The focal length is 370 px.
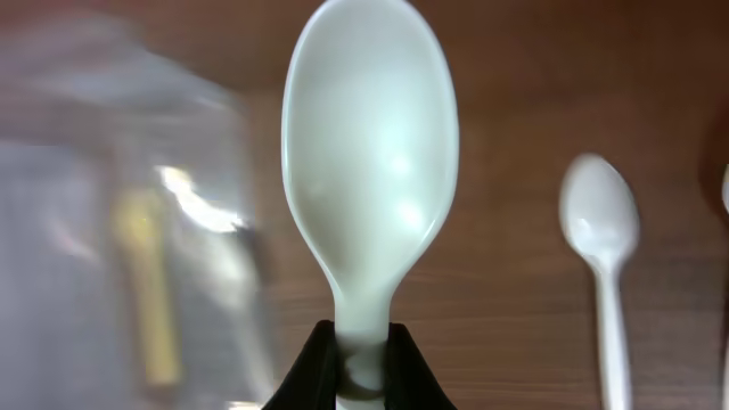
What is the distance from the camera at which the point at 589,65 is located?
0.687ft

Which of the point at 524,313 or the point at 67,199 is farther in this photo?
the point at 67,199

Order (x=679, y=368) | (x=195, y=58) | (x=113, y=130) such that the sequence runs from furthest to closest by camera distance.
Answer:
1. (x=113, y=130)
2. (x=195, y=58)
3. (x=679, y=368)

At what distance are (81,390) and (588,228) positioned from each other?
0.426 meters

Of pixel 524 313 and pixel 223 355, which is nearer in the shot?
pixel 524 313

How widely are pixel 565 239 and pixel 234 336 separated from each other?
0.241 meters

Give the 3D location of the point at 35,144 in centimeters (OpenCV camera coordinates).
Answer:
(-28.6, -5.2, 32.1)

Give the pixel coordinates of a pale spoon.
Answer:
[370,171]

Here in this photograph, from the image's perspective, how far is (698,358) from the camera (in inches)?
8.06

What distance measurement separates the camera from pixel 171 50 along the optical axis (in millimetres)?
280

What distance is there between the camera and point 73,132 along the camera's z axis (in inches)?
12.16

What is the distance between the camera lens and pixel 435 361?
243 mm

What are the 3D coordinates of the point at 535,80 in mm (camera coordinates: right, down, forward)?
(103, -73, 217)

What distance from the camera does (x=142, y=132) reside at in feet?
0.954

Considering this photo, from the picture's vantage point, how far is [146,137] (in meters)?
0.290

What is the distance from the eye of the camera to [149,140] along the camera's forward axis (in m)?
0.289

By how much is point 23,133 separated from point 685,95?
492mm

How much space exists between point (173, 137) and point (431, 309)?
229 mm
